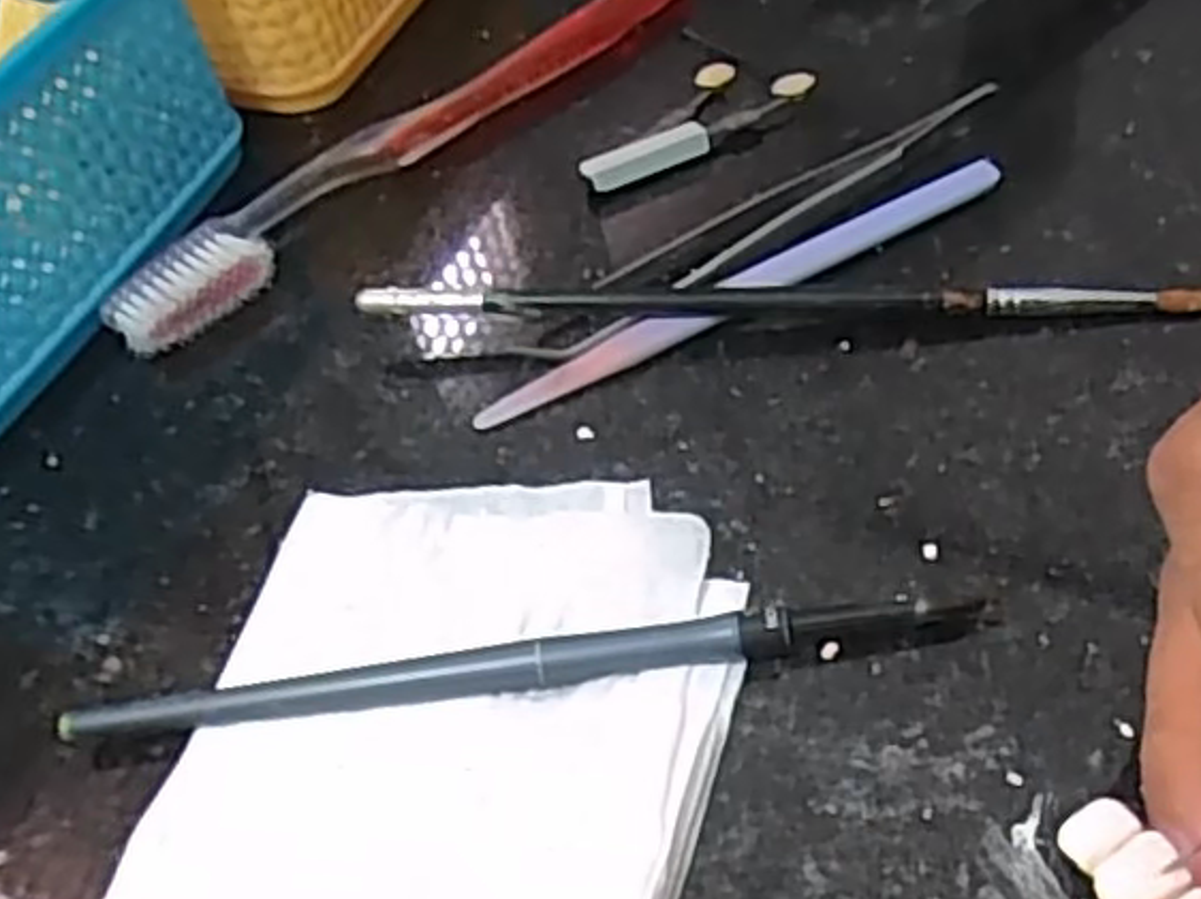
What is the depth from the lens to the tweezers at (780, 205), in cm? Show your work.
Edge pixels: (510, 360), (994, 96)
Real size across the view ≈ 13.3 cm
Size in the image = sqrt((994 - 510)^2 + (360 - 96)^2) = 551 px
Focal length ≈ 1300 px
Distance = focal length * real size / size in the image = 1300 * 13.3 / 551 = 31.4 cm
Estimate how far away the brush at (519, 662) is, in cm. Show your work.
Edge pixels: (55, 721), (989, 614)
Real size across the view ≈ 17.1 cm
Size in the image = sqrt((989 - 55)^2 + (721 - 614)^2) = 940 px
Distance = focal length * real size / size in the image = 1300 * 17.1 / 940 = 23.6 cm
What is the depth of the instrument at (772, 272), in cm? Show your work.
Edge pixels: (473, 421), (996, 163)
Real size across the view ≈ 13.5 cm
Size in the image = sqrt((996 - 473)^2 + (421 - 163)^2) = 583 px
Distance = focal length * real size / size in the image = 1300 * 13.5 / 583 = 30.1 cm
